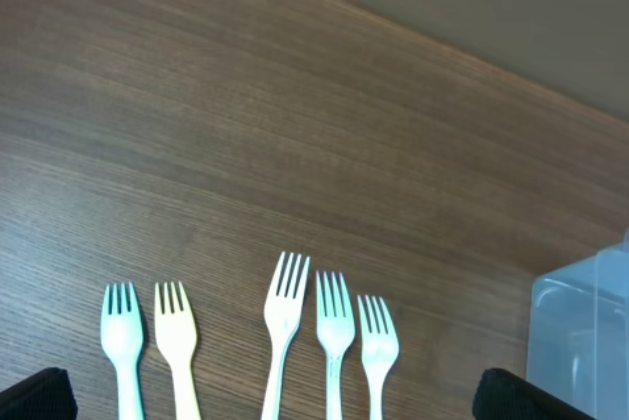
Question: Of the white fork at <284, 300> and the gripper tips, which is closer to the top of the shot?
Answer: The white fork at <284, 300> is closer to the top edge than the gripper tips.

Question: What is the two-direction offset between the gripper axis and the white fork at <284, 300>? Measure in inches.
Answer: Move the gripper 0.2 inches to the right and 4.1 inches down.

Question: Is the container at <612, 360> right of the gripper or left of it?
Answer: Looks like right.

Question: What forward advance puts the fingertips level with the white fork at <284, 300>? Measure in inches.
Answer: Roughly 7.3 inches.

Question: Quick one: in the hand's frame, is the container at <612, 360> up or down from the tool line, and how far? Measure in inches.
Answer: The up/down offset of the container at <612, 360> from the tool axis, in gripper coordinates, is 4.3 inches down.

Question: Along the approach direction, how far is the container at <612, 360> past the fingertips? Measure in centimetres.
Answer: It's 13.1 centimetres.

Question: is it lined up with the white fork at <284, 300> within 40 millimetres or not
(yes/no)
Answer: no

